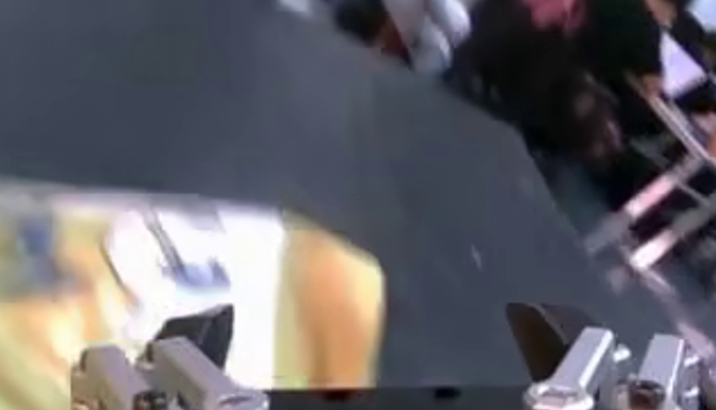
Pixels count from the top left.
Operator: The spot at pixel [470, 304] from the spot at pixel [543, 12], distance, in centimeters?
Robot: 292.5 centimeters
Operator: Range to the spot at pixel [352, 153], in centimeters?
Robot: 57.0 centimeters
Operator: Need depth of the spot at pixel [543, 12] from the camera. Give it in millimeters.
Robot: 3228 millimeters
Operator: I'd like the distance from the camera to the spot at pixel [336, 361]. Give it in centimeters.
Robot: 33.8 centimeters
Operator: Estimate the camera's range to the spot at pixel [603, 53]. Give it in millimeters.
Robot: 3445 millimeters
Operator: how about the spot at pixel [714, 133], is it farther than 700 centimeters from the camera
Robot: no
